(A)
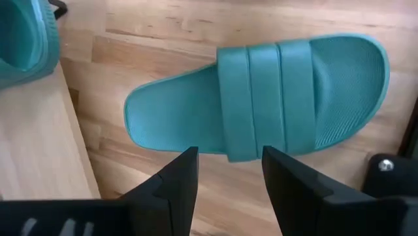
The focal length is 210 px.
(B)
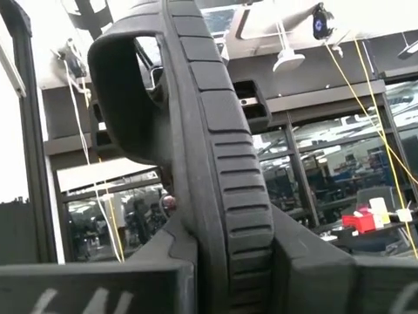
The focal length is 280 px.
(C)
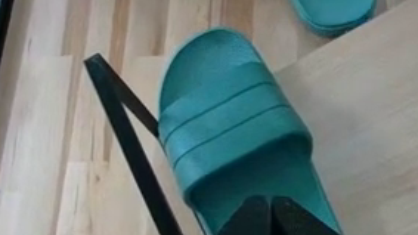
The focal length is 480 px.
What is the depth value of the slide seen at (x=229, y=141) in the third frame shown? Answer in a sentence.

It's 32.9cm away.

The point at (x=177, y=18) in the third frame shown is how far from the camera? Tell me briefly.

About 51.0cm.

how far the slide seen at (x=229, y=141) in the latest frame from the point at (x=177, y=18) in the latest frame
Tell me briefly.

About 22.2cm, straight-line.

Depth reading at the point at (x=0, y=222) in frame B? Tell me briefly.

Somewhere near 301.0cm.

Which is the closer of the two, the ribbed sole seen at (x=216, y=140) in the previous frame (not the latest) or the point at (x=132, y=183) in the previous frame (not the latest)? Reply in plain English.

Looks like the ribbed sole seen at (x=216, y=140) in the previous frame (not the latest).

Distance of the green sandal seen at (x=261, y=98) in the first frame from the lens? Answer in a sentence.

Its depth is about 16.9cm.

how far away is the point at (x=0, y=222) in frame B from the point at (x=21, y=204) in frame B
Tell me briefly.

About 32.2cm, straight-line.

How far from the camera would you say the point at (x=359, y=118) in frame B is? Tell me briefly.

Around 460.8cm.

